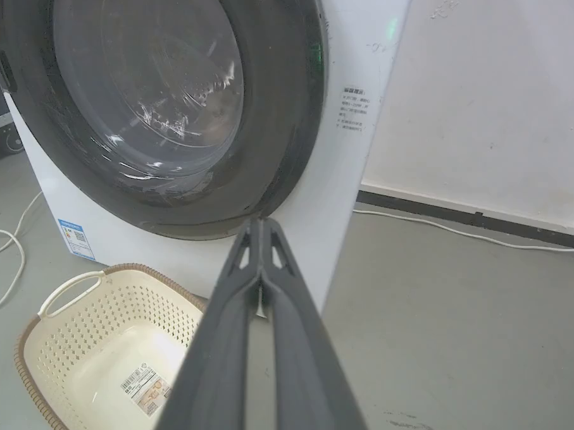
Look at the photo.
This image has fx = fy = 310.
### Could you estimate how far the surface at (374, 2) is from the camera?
0.292 metres.

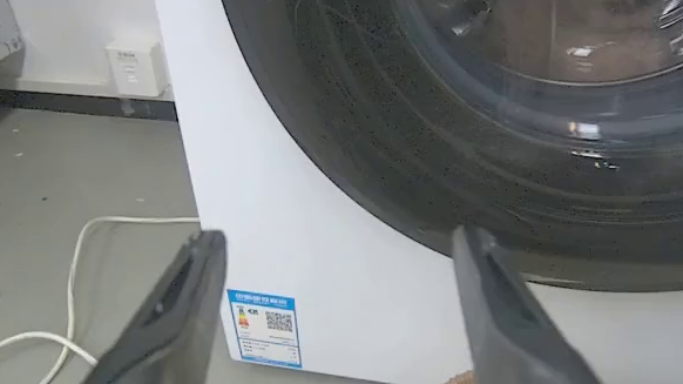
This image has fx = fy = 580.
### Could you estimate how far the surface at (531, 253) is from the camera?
0.404 metres.

